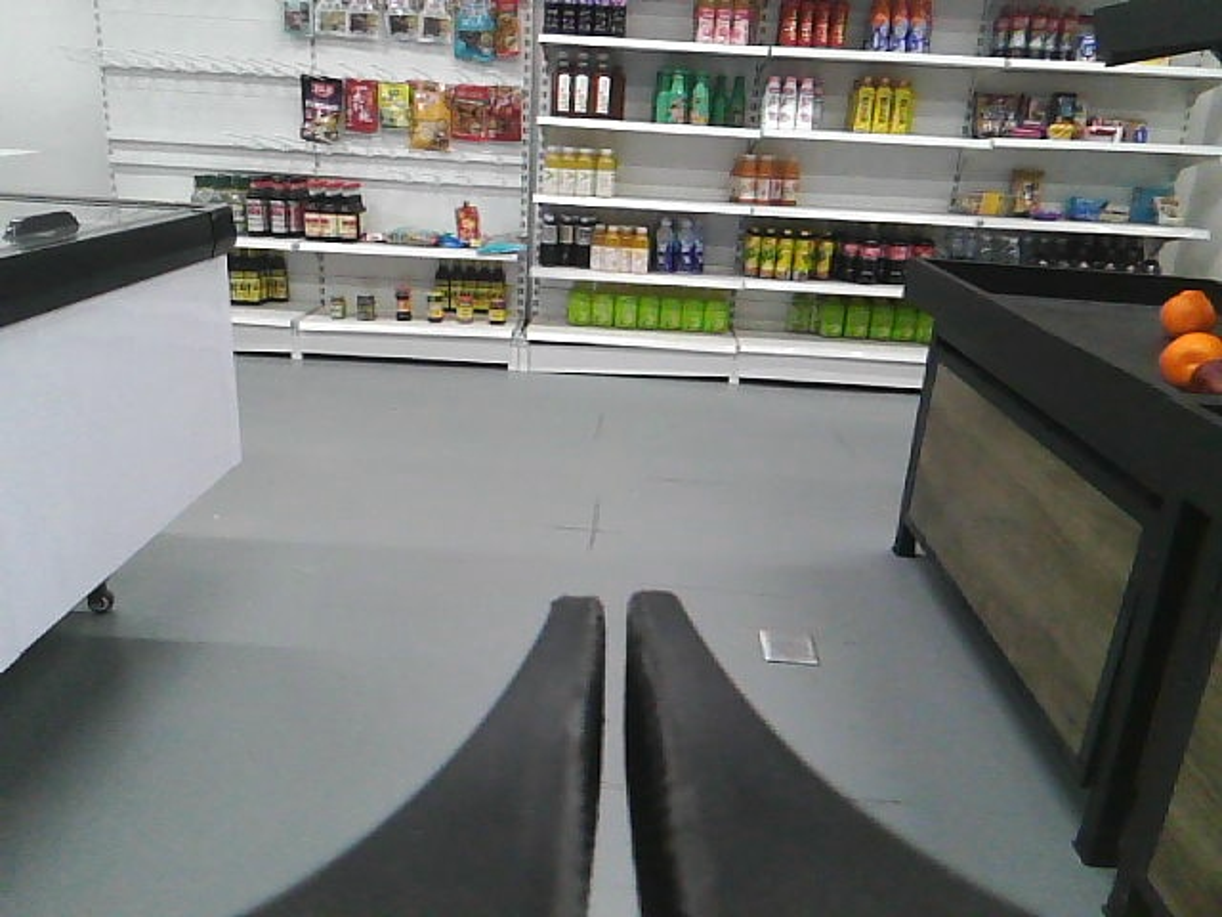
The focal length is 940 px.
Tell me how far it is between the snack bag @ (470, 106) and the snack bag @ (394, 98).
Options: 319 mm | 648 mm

319 mm

